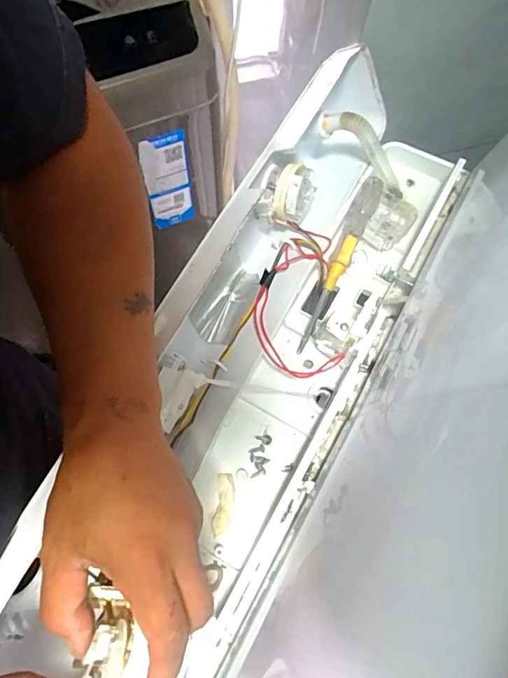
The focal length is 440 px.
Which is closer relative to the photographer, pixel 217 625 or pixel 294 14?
pixel 217 625

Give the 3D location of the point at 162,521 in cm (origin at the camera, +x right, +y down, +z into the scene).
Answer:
(-4.9, 9.8, 23.8)

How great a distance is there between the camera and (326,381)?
0.42m

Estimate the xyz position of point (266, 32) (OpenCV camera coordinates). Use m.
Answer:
(0.037, -0.874, 1.257)

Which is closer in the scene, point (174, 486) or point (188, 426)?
point (174, 486)

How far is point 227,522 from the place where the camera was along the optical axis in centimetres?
37.9

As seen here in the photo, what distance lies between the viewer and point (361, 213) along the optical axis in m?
0.43

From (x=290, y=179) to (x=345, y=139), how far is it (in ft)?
0.51

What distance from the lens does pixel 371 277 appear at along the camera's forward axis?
45.7cm

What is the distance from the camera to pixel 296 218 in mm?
450

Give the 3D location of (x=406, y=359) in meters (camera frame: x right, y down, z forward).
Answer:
(0.132, 0.018, 0.381)

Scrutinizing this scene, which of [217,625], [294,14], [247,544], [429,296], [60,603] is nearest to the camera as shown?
[60,603]

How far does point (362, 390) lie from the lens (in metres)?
0.39

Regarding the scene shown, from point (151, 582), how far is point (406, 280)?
33.3 cm

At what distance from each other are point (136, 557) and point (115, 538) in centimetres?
1.5

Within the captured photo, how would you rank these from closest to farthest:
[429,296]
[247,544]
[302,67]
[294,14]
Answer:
[247,544] < [429,296] < [294,14] < [302,67]

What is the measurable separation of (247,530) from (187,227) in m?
1.01

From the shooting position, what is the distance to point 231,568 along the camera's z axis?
37.0 centimetres

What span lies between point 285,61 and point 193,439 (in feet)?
4.23

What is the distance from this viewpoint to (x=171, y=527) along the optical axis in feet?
0.79

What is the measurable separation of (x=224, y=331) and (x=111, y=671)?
28.1cm

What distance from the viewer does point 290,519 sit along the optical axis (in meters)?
0.36

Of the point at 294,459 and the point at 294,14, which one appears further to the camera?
the point at 294,14
